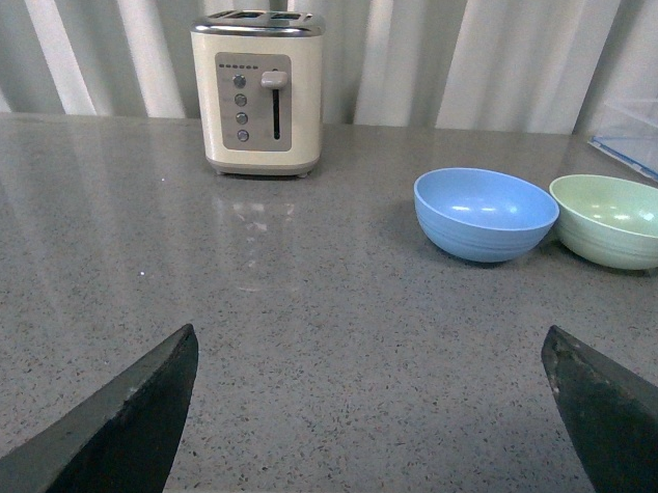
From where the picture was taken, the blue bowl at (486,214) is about 18in away.
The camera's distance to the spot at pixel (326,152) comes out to 26in.
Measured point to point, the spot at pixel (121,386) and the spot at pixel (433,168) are 23in apart.
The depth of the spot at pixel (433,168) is 24in.
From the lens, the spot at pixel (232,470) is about 9in away.
